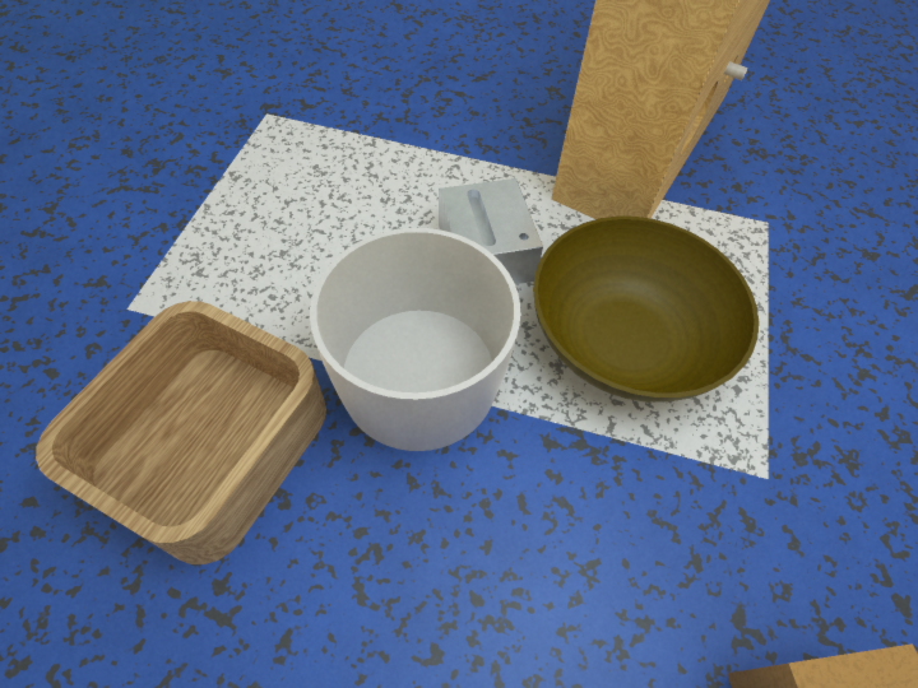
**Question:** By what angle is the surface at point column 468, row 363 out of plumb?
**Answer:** 90 deg

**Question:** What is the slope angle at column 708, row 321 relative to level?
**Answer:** 46 deg

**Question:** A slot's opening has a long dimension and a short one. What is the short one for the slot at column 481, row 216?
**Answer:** 0.9 centimetres

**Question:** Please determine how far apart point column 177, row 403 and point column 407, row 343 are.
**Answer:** 14.6 centimetres

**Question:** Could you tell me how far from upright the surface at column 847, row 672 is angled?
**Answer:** 90 deg

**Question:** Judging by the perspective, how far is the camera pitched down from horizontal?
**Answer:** 58 deg

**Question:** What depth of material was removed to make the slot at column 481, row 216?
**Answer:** 0.7 centimetres

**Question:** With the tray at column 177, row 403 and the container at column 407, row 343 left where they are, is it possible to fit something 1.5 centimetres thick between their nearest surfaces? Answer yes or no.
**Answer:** no

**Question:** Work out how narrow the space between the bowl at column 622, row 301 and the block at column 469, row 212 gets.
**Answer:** 0.8 centimetres

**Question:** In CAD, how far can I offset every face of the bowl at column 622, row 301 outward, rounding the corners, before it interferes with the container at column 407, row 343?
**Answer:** 2.0 centimetres

